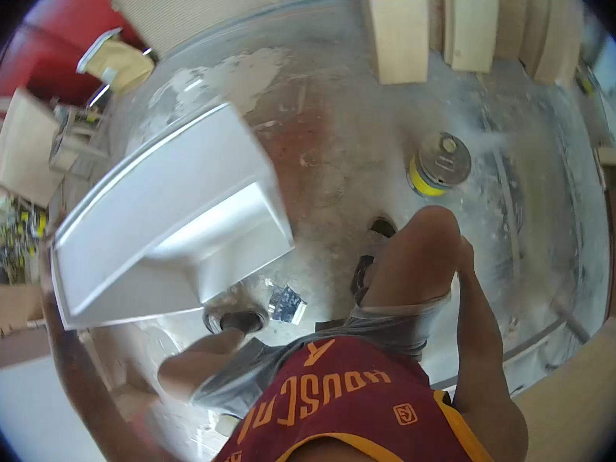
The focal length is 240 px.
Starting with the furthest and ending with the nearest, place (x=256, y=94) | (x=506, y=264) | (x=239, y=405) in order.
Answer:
(x=256, y=94) → (x=506, y=264) → (x=239, y=405)

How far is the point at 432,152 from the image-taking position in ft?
1.867

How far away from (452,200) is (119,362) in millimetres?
2085

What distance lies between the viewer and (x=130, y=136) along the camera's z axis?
105.2 cm

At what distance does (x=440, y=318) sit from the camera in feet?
2.187

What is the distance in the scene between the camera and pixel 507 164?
68.9cm

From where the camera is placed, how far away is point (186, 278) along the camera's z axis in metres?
0.656

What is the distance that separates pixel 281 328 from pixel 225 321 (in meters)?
0.206

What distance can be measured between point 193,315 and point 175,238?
1.464 feet

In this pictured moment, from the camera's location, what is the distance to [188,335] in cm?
89.3

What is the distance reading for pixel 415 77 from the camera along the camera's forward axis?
0.697 metres

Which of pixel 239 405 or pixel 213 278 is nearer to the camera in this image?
pixel 239 405

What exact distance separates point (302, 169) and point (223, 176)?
609mm

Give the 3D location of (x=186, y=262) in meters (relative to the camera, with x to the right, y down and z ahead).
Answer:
(-0.369, 0.092, 0.649)

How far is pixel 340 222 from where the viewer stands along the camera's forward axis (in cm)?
79.5

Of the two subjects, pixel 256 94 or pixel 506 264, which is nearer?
pixel 506 264

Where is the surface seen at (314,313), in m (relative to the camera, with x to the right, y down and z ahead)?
(0.021, 0.292, 0.808)

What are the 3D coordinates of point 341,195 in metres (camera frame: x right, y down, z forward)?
(0.115, -0.123, 0.802)

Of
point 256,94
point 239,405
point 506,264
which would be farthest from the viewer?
point 256,94

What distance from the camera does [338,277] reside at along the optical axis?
31.02 inches

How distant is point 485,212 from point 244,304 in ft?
3.271

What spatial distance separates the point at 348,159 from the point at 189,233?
582 millimetres
